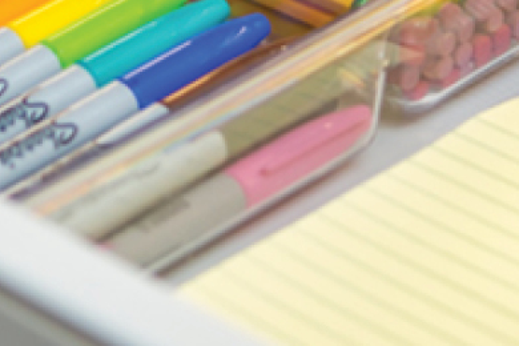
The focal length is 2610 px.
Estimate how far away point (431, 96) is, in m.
0.748
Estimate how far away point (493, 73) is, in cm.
76.9
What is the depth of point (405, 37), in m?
0.733
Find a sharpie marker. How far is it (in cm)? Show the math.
Location: (171, 163)
Endpoints: (40, 213), (346, 85)
Span in pixels = √((346 - 40)² + (213 - 85)²) = 332 px
Physical span ≈ 8.6 cm
Distance = focal length · physical span / span in pixels = 2610 · 8.6 / 332 = 67.6 cm
